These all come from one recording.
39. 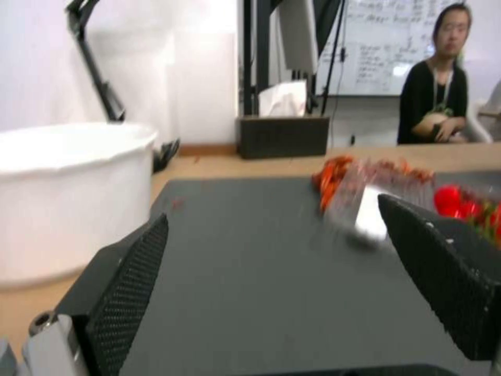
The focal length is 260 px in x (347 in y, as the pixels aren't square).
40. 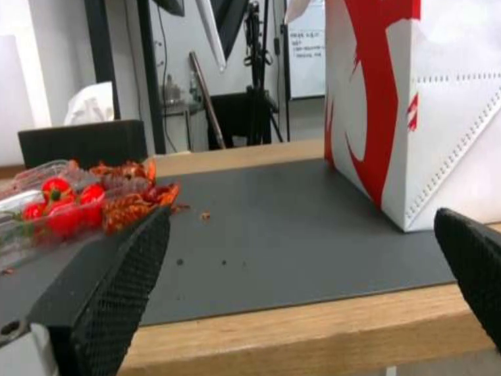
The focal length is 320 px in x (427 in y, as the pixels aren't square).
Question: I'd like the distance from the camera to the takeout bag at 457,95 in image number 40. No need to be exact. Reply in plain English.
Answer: The camera is separated from the takeout bag at 457,95 in image number 40 by 0.23m.

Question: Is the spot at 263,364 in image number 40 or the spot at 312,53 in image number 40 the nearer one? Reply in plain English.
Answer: For the spot at 263,364 in image number 40 versus the spot at 312,53 in image number 40, closer to the camera is the spot at 263,364 in image number 40.

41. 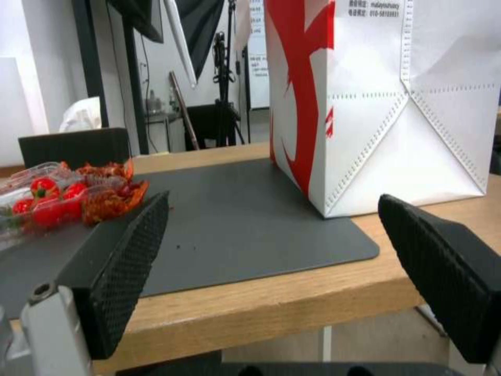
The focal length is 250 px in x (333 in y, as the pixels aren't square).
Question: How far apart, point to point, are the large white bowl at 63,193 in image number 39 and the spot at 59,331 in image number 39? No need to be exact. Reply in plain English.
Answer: The large white bowl at 63,193 in image number 39 and the spot at 59,331 in image number 39 sit about 0.20m from each other.

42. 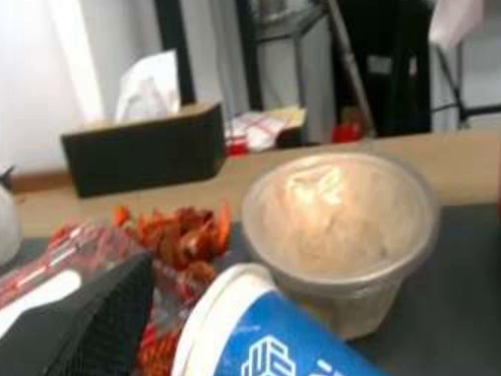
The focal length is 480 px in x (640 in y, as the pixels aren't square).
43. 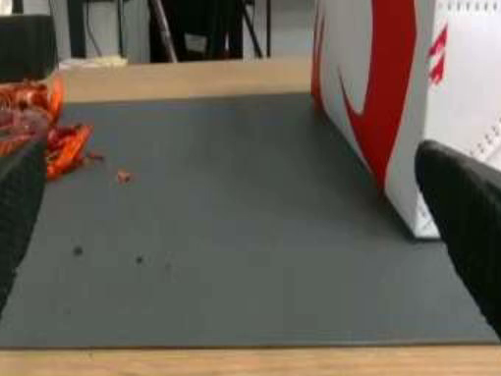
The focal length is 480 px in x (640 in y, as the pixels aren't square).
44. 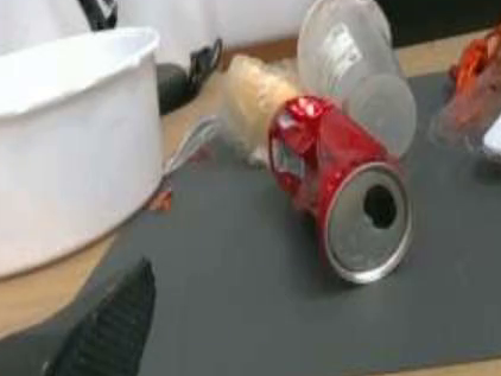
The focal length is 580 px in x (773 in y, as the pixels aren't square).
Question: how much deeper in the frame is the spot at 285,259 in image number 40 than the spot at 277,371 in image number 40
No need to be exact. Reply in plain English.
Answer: Seen from the camera, the spot at 285,259 in image number 40 lies further off than the spot at 277,371 in image number 40 by about 0.08m.

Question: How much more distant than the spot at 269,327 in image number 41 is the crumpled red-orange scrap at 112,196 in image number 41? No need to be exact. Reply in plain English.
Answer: From the camera, the crumpled red-orange scrap at 112,196 in image number 41 is more distant than the spot at 269,327 in image number 41 by 0.17m.

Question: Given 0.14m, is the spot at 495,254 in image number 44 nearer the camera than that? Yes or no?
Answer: No.

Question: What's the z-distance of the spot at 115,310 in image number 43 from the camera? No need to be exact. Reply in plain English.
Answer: From the look of it, the spot at 115,310 in image number 43 is 0.23m from the camera.

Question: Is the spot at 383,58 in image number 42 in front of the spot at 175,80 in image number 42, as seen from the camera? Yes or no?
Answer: No.

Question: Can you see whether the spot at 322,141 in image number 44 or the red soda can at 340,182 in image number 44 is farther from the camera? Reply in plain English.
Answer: When the spot at 322,141 in image number 44 and the red soda can at 340,182 in image number 44 are compared by camera distance, the farther is the spot at 322,141 in image number 44.

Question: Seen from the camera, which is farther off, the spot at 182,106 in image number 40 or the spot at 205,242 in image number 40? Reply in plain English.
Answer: Between the spot at 182,106 in image number 40 and the spot at 205,242 in image number 40, the object deeper in the scene is the spot at 182,106 in image number 40.

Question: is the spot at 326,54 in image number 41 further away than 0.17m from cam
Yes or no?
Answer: Yes.

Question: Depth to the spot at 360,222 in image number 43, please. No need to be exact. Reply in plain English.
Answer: Looking through the camera, the spot at 360,222 in image number 43 is about 0.31m away.

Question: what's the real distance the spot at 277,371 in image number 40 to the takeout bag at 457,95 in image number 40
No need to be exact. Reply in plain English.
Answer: Measured in 3D, the distance from the spot at 277,371 in image number 40 to the takeout bag at 457,95 in image number 40 is 0.19m.

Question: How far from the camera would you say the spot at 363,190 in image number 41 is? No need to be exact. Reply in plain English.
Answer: Along the camera's viewing axis, the spot at 363,190 in image number 41 is 0.26m out.

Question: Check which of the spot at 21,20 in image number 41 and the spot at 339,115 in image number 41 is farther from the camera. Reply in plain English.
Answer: Of the two, the spot at 21,20 in image number 41 and the spot at 339,115 in image number 41, the farther is the spot at 21,20 in image number 41.

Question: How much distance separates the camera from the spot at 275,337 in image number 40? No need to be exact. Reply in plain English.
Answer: Along the camera's viewing axis, the spot at 275,337 in image number 40 is 0.18m out.

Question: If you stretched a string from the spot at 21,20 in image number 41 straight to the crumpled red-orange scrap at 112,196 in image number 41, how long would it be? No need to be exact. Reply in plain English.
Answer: The real-world distance between the spot at 21,20 in image number 41 and the crumpled red-orange scrap at 112,196 in image number 41 is approximately 0.64m.

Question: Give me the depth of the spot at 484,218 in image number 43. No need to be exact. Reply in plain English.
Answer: The depth at the spot at 484,218 in image number 43 is 0.11m.

